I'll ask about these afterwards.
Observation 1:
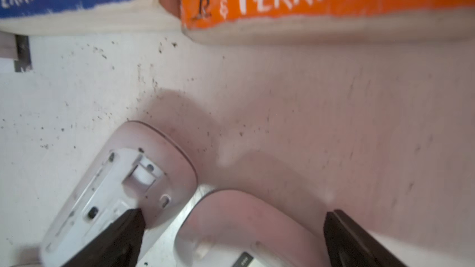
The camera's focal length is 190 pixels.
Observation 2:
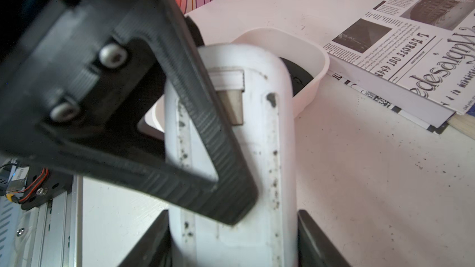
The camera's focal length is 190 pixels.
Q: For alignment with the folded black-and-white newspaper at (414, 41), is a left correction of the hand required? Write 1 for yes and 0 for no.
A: 0
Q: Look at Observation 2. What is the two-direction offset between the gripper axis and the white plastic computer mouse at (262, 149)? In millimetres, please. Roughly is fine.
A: Centering the claw on the white plastic computer mouse at (262, 149) means moving it 9 mm right and 45 mm up.
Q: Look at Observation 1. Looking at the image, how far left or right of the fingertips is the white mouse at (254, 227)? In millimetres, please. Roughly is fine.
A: In the left-right direction, the white mouse at (254, 227) is displaced from the claw by 7 mm right.
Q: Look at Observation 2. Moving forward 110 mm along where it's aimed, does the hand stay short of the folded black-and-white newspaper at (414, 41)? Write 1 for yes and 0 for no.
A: 1
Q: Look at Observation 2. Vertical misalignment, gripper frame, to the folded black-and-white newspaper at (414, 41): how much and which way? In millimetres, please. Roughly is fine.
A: From the hand camera's perspective, the folded black-and-white newspaper at (414, 41) is offset from the gripper centerline by 52 mm up.
